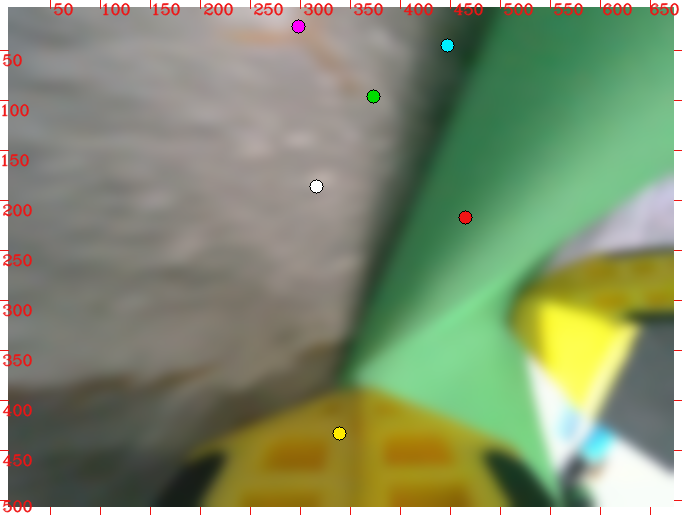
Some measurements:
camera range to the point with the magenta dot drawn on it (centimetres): 5.2
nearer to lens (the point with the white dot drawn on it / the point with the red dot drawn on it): point with the white dot drawn on it
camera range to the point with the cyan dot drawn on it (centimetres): 7.1
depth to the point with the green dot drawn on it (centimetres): 6.4
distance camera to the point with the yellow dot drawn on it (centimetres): 6.9
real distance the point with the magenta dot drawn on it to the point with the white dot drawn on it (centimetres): 2.2
